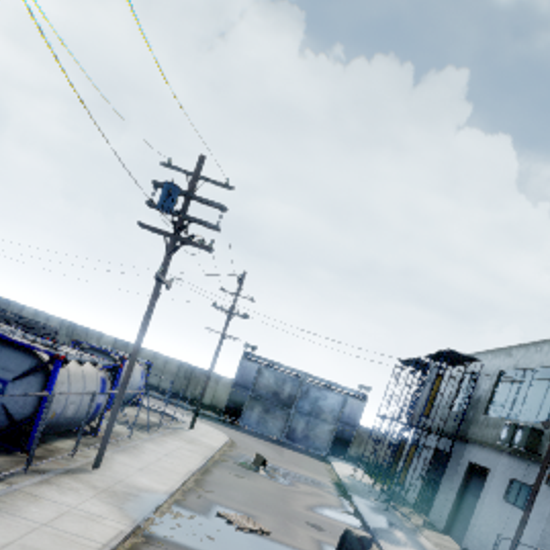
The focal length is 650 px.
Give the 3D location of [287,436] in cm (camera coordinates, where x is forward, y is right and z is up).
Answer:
(5574, 110, -1455)

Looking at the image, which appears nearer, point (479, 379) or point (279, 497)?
point (279, 497)

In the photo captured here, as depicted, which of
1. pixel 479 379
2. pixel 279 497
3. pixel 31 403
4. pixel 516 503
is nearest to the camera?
pixel 31 403

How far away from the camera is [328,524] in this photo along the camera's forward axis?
24197mm

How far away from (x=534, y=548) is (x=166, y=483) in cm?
1209

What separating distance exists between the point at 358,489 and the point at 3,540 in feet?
96.7

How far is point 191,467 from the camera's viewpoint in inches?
998

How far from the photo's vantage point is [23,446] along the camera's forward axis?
18.1 metres

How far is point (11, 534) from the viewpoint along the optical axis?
1145cm

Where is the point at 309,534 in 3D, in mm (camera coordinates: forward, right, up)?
(21174, 1214, -9042)

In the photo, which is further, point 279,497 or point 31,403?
point 279,497

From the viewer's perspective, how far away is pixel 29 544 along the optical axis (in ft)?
36.9

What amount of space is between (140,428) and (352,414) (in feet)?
93.0

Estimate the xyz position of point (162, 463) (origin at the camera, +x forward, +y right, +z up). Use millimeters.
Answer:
(24092, -4308, -7340)

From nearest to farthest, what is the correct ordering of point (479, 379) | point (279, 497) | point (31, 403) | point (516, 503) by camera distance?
point (31, 403), point (516, 503), point (279, 497), point (479, 379)

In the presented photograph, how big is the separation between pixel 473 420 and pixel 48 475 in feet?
78.0

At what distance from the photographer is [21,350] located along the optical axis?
18.8 metres

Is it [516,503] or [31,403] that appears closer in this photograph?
[31,403]

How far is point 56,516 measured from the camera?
1341cm

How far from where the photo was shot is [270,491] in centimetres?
2724

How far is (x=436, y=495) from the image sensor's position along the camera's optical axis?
3485 cm

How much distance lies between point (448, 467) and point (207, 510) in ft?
64.1

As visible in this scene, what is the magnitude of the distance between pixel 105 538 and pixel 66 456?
715cm
